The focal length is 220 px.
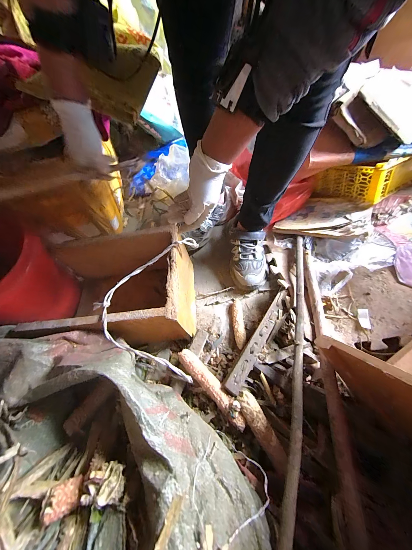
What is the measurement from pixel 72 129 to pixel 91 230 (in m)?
0.335

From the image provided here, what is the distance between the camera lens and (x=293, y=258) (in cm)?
65.4

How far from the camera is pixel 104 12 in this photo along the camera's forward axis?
29.6 cm

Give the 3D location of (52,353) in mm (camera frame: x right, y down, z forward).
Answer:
(-274, 140, 387)

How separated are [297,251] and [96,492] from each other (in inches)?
24.86

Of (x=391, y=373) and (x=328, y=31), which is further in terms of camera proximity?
(x=391, y=373)

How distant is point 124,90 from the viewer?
1.321 ft

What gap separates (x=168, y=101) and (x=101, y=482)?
1.117 m

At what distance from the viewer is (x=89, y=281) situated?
63.0cm

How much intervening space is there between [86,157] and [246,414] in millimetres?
549

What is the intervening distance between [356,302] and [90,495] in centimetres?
62.5

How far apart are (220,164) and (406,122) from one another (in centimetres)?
102.2

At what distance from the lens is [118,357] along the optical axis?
314 mm

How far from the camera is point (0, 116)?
414 millimetres

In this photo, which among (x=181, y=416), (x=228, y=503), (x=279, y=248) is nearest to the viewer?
(x=228, y=503)

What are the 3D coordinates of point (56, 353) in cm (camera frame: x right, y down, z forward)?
(-27.0, 14.2, 39.1)

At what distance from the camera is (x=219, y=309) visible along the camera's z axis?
59.7cm

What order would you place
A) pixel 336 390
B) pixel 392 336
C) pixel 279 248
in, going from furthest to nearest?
pixel 279 248
pixel 392 336
pixel 336 390

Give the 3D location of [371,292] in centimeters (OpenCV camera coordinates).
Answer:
(42.2, 4.5, 55.2)

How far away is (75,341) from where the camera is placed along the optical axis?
0.411 metres

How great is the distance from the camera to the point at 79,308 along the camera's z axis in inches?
24.09

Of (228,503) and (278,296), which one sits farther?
(278,296)

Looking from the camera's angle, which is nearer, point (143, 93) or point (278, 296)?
point (143, 93)
